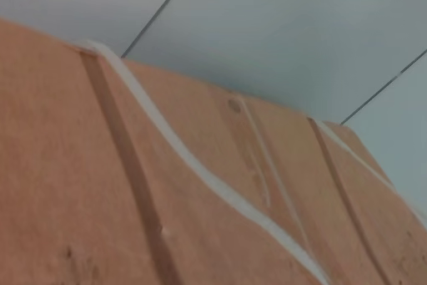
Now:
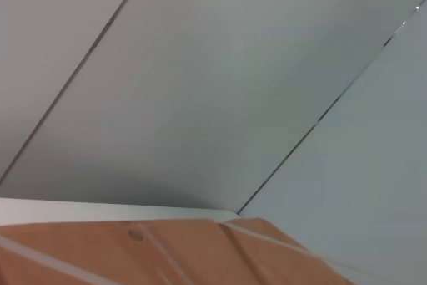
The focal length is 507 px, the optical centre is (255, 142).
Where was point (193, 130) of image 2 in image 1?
[305, 35]
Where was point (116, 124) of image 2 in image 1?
[233, 17]
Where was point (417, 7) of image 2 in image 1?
out of view
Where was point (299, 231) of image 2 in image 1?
[397, 154]
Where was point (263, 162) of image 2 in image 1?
[370, 79]
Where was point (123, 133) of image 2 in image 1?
[237, 28]
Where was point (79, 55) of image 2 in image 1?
out of view
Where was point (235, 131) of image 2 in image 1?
[348, 42]
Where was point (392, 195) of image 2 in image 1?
out of view
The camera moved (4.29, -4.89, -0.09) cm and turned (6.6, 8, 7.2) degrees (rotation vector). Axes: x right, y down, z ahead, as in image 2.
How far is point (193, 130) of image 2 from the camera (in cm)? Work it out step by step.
Same point in image 1: (305, 35)
Lens distortion: small
Without the rotation = (305, 35) rotated by (-6.6, -8, -7.2) degrees = (224, 94)
Parallax in y = 94 - 130 = -36 px
Pixels from centre = 94 - 142 = -48 px
Depth = (focal length * move down - pixels from centre * move ahead) / parallax = (507 * (-4.89) - (-48) * (-0.09)) / (-36) = (-2479.23 - 4.32) / (-36) = -2483.55 / (-36) = 69.0 cm
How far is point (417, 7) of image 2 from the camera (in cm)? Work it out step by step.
Same point in image 1: out of view, so can't triangulate
Estimated depth ≈ 70.7 cm
